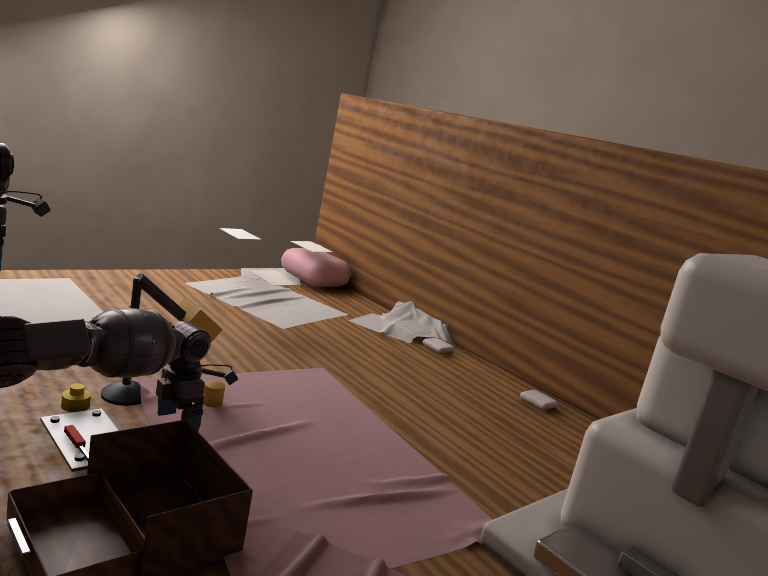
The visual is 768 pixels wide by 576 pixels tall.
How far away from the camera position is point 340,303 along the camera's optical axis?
2.695 meters

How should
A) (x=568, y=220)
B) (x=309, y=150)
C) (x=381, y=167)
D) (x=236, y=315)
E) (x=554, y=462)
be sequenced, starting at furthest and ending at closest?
1. (x=309, y=150)
2. (x=381, y=167)
3. (x=236, y=315)
4. (x=568, y=220)
5. (x=554, y=462)

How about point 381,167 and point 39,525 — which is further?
point 381,167

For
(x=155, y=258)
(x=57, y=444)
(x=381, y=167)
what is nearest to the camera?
(x=57, y=444)

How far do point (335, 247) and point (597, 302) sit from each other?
133.0 centimetres

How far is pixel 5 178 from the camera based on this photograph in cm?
115.1

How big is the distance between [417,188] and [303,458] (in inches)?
55.42

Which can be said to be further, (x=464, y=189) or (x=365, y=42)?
(x=365, y=42)

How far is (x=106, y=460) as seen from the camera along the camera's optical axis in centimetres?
118.7

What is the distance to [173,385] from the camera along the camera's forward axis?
1297mm

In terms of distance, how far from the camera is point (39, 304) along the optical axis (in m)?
1.992

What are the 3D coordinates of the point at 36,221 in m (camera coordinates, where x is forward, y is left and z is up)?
(3.461, 1.841, 0.352)

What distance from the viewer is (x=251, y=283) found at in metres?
2.710

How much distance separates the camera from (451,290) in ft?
8.131

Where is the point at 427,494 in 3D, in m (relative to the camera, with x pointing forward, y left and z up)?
(1.420, -0.095, -0.449)

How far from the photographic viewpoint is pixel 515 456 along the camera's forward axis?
1.690 meters

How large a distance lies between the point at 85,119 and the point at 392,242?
1.911 meters

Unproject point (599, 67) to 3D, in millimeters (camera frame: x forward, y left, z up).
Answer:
(3274, -1080, 1105)

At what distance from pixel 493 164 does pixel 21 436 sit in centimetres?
167.1

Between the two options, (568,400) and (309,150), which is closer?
(568,400)

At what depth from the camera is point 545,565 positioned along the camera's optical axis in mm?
1181

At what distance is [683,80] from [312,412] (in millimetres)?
2371

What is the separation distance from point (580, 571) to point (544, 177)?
1356 millimetres
